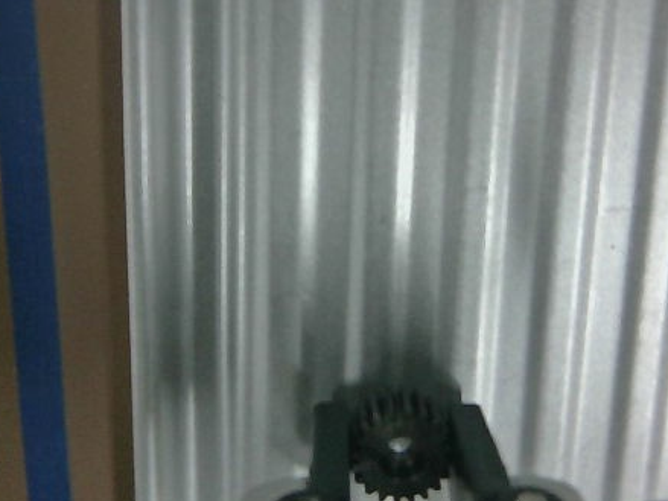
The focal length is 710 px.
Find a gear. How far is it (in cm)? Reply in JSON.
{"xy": [400, 451], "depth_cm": 15.1}
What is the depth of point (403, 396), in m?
0.15
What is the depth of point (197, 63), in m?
0.14
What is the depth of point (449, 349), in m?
0.16
